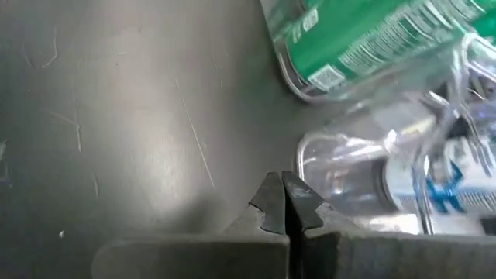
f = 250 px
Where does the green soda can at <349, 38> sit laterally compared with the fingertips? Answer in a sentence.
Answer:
With respect to the gripper tips, the lateral displacement of the green soda can at <349, 38> is 5.1 centimetres to the right.
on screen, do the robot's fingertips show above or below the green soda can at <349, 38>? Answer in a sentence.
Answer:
The robot's fingertips appear below the green soda can at <349, 38> in the image.
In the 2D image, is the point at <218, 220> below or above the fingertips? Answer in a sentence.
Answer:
The point at <218, 220> appears below the fingertips in the 2D image.
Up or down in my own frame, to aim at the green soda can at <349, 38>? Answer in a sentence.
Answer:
In the gripper's camera frame, the direction toward the green soda can at <349, 38> is up.
